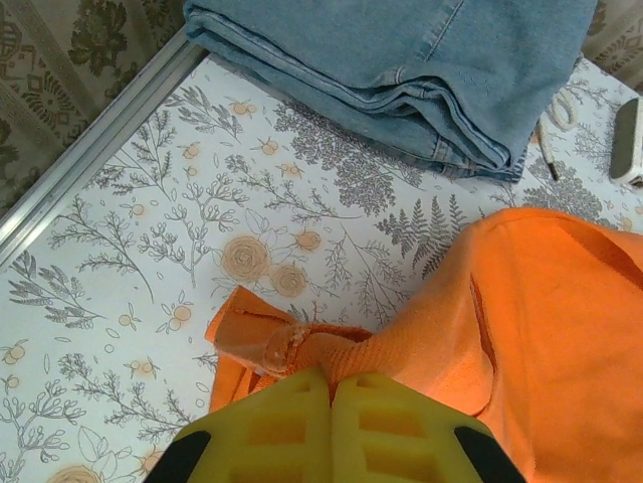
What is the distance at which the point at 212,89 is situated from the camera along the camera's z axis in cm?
36.3

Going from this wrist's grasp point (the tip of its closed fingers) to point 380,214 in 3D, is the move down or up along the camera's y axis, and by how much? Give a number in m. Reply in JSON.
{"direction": "up", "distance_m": 0.060}

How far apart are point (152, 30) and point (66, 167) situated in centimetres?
16.2

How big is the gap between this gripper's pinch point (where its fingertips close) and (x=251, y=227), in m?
0.26

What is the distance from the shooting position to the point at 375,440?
0.206 feet

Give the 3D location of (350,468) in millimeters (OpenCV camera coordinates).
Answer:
(4, 32, 55)

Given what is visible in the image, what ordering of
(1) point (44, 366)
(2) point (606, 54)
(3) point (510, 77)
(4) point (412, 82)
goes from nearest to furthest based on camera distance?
(1) point (44, 366) → (4) point (412, 82) → (3) point (510, 77) → (2) point (606, 54)

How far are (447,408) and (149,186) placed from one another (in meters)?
0.32

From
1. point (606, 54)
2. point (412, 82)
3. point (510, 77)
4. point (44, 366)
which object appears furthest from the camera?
point (606, 54)

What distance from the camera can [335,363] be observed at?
88 millimetres

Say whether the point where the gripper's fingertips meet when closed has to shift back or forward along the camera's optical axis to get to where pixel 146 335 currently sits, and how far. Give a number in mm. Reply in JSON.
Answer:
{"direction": "forward", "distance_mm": 205}

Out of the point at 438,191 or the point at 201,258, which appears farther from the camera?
the point at 438,191

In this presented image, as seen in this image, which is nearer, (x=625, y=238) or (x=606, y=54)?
(x=625, y=238)

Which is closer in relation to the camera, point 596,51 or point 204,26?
point 204,26

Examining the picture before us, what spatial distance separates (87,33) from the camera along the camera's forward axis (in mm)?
323

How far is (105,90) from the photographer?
0.38 metres

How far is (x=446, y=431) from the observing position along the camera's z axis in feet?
0.20

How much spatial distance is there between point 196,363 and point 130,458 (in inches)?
3.00

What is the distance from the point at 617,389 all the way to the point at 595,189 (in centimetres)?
20.5

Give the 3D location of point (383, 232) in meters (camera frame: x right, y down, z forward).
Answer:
(0.053, -0.008, 0.358)

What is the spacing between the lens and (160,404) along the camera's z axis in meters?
0.29

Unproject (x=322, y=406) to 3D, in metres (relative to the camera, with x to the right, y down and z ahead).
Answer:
(-0.001, 0.030, 0.072)

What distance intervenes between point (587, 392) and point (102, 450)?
398mm

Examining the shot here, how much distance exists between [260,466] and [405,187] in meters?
0.34

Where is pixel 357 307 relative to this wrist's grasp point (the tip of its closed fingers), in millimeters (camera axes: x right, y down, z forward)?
(26, 21, 242)

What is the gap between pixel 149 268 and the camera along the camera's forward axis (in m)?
0.31

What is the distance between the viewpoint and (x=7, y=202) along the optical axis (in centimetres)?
34.3
